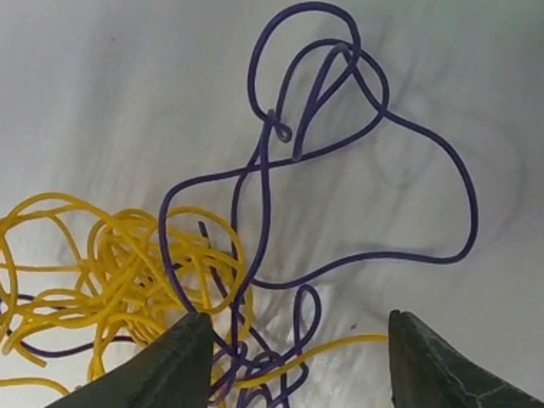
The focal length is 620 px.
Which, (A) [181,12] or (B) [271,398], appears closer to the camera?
(B) [271,398]

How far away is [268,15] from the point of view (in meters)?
0.20

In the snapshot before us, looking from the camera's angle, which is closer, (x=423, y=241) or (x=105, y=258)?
(x=423, y=241)

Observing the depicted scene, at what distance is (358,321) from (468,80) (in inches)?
3.02

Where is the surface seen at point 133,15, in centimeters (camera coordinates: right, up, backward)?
(-4.8, 6.5, -22.4)

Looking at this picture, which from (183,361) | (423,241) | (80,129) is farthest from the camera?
(80,129)

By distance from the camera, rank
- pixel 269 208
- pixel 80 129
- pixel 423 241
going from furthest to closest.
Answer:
pixel 80 129 > pixel 269 208 > pixel 423 241

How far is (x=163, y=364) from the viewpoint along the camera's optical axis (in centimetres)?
10.5

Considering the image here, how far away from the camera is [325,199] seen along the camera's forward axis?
0.19 meters

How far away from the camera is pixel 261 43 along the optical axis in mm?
203

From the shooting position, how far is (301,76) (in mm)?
196

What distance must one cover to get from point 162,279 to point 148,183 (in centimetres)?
3.6

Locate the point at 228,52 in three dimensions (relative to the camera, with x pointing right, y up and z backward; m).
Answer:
(-0.014, 0.049, -0.208)

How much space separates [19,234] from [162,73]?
8.5 cm

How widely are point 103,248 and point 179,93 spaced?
5.9 centimetres

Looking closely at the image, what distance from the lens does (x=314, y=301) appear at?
19.1 cm

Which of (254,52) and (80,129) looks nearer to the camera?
(254,52)

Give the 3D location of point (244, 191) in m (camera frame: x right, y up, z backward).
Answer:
(-0.009, 0.004, -0.202)

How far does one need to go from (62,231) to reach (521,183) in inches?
6.35

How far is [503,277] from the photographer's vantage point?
16.8cm

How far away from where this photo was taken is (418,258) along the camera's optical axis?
0.582ft

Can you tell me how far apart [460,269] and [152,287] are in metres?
0.10

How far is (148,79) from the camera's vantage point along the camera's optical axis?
22.0 cm
